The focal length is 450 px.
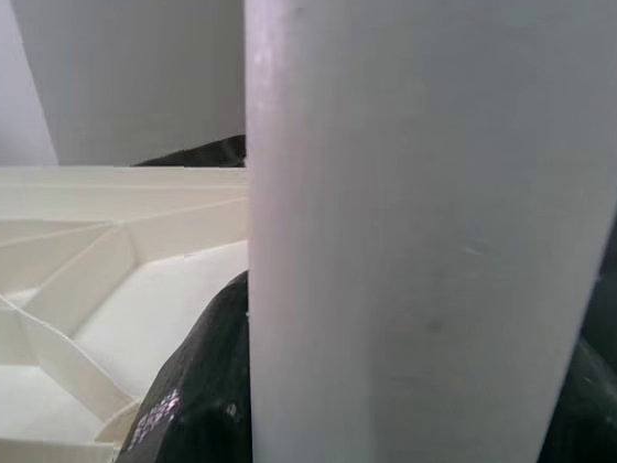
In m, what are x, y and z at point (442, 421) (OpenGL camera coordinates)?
(0.016, -0.023, -0.054)

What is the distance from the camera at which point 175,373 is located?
63 millimetres

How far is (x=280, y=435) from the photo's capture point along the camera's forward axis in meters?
0.058

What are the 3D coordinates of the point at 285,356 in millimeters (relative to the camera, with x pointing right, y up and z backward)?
(-3, -16, -56)

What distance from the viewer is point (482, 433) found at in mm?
54

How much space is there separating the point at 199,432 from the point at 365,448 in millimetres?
21

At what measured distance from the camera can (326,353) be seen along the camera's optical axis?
0.175 ft

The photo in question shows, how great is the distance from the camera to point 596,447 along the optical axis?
5.5cm

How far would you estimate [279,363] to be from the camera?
0.057m

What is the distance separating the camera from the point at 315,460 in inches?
2.23

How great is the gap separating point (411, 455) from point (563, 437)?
0.021 m

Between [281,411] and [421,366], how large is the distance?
0.019 metres

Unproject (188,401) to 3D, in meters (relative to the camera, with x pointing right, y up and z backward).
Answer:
(-0.015, -0.022, -0.058)

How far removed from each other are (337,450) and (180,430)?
20 millimetres

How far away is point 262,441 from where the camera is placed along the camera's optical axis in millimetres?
60

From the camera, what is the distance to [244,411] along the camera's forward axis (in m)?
0.059
